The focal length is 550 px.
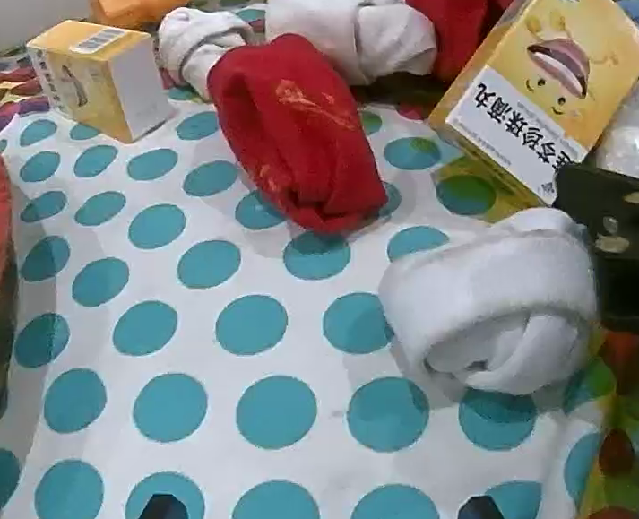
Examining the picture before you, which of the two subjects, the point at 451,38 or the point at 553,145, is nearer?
the point at 553,145

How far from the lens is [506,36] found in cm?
18.7

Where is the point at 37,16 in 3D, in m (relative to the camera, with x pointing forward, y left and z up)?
(0.386, 0.231, 0.212)

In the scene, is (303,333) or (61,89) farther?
(61,89)

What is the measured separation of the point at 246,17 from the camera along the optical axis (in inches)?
13.56

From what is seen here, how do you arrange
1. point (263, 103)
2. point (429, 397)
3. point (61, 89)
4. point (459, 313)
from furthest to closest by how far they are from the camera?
1. point (61, 89)
2. point (263, 103)
3. point (429, 397)
4. point (459, 313)

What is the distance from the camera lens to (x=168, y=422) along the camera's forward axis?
0.155m

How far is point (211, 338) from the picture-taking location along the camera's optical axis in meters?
0.174

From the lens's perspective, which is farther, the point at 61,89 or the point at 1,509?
the point at 61,89

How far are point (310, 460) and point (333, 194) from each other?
87mm

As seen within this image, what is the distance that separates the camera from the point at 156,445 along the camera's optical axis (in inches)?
5.92

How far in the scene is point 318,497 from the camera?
0.137m

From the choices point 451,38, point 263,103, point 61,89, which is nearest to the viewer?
point 263,103

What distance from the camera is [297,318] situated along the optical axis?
0.177m

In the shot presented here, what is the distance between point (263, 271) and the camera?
192mm

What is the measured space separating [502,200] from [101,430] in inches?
6.56

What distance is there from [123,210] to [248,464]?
0.127 metres

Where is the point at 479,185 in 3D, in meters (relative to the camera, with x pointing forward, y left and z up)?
(0.214, -0.064, 0.031)

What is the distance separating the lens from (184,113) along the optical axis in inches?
10.56

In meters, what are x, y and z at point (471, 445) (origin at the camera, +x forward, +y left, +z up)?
(0.143, -0.043, -0.051)

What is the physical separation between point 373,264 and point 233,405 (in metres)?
0.068

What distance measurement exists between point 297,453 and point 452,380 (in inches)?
1.98

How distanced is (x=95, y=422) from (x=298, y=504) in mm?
70
